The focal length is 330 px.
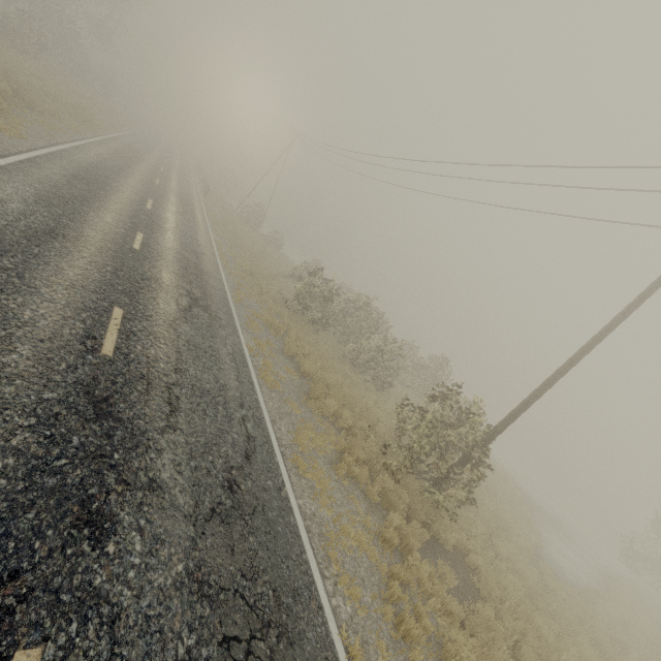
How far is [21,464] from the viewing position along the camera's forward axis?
356 centimetres

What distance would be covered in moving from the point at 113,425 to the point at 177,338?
10.9 ft

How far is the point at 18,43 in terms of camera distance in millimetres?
26641

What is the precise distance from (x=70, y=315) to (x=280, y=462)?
481 centimetres

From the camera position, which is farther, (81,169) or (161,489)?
(81,169)

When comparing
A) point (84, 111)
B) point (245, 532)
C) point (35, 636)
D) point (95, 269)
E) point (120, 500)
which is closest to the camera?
point (35, 636)

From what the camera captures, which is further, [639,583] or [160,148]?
[160,148]

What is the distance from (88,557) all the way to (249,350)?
23.9 ft

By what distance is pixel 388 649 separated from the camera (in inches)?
207

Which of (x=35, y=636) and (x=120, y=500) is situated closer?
(x=35, y=636)

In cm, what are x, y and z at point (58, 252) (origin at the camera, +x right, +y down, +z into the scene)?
(-598, -171, 726)

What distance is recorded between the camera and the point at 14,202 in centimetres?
776

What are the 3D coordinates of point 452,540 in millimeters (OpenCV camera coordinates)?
(3553, 6101, 9594)

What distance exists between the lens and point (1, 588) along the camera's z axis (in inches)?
108

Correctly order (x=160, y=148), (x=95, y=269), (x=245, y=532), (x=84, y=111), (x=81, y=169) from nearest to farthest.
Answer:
(x=245, y=532) < (x=95, y=269) < (x=81, y=169) < (x=84, y=111) < (x=160, y=148)

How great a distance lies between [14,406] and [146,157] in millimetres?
28447

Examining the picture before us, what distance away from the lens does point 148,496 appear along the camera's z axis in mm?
4246

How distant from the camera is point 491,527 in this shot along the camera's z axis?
39.2 feet

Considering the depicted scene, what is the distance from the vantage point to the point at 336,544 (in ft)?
20.7

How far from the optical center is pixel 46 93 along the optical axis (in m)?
18.9

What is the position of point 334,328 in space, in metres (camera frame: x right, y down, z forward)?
(0.24, -0.10, 22.34)
